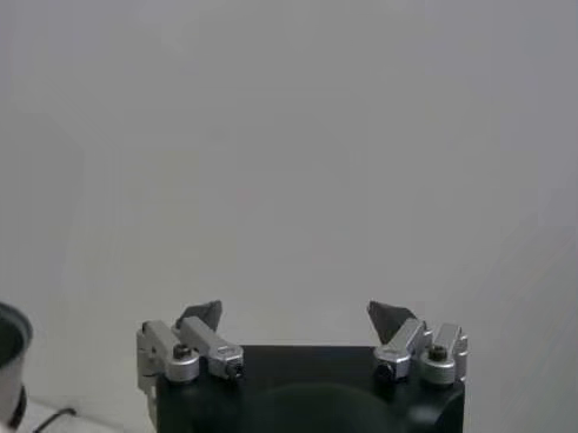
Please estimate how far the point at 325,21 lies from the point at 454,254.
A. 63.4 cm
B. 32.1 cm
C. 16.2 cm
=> B.
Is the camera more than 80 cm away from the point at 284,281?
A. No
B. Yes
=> A.
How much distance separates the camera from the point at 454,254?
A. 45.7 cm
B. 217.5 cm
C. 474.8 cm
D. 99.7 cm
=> A.
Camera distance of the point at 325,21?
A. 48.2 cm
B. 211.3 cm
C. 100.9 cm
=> A.
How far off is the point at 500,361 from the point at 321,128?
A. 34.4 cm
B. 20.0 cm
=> A.
